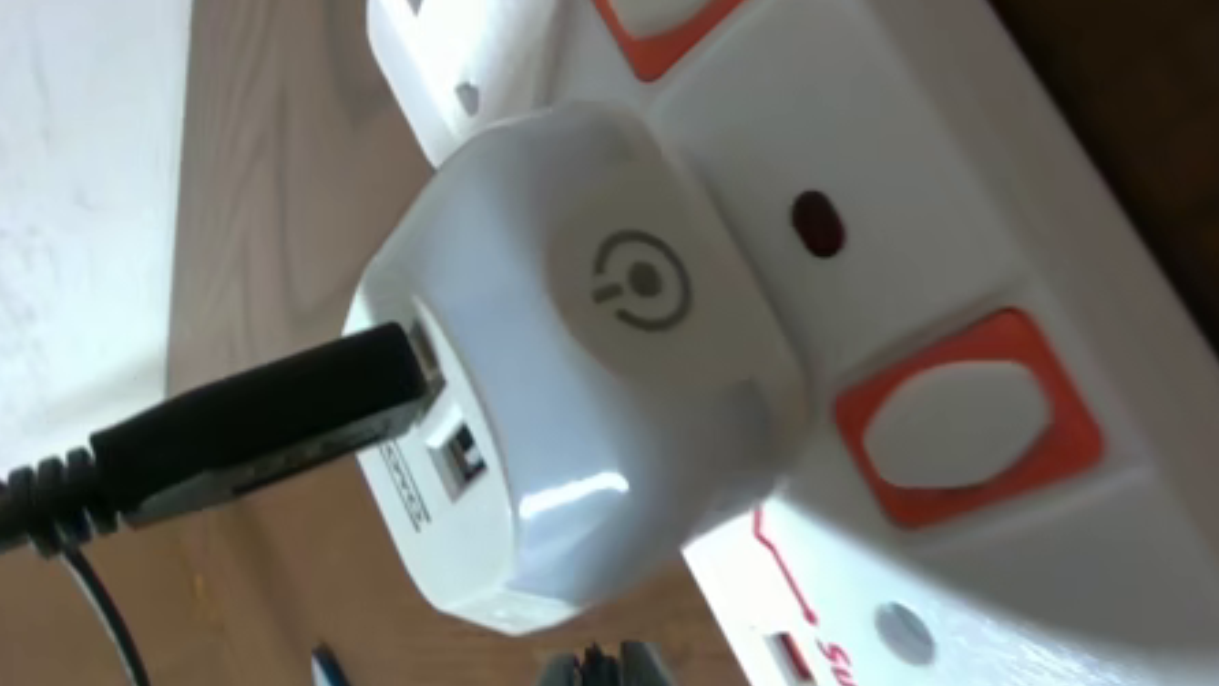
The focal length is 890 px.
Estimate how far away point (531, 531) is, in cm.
8.2
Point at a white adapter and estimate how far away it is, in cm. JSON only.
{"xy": [608, 433], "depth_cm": 7.5}
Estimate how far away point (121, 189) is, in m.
0.421
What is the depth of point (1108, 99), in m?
0.083
